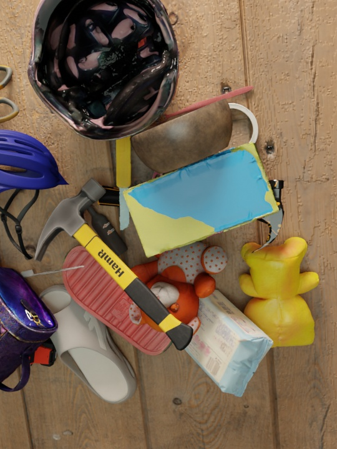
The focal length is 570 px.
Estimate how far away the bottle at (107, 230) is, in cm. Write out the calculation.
Edges: (88, 207), (123, 254)
Actual size across the view ≈ 10.7 cm
Size in the image = √((123 - 88)² + (254 - 207)²) = 59 px
Depth = focal length × actual size / size in the image = 570 × 10.7 / 59 = 103.4 cm
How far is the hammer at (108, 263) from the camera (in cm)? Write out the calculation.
Edges: (62, 201), (159, 353)
Actual size across the view ≈ 29.6 cm
Size in the image = √((159 - 62)² + (353 - 201)²) = 180 px
Depth = focal length × actual size / size in the image = 570 × 29.6 / 180 = 93.7 cm
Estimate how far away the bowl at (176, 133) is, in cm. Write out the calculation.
Edges: (134, 152), (232, 114)
Actual size across the view ≈ 16.5 cm
Size in the image = √((232 - 134)² + (152 - 114)²) = 105 px
Depth = focal length × actual size / size in the image = 570 × 16.5 / 105 = 89.6 cm
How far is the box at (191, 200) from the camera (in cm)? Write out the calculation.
Edges: (131, 221), (265, 171)
Actual size across the view ≈ 22.6 cm
Size in the image = √((265 - 131)² + (221 - 171)²) = 143 px
Depth = focal length × actual size / size in the image = 570 × 22.6 / 143 = 90.1 cm
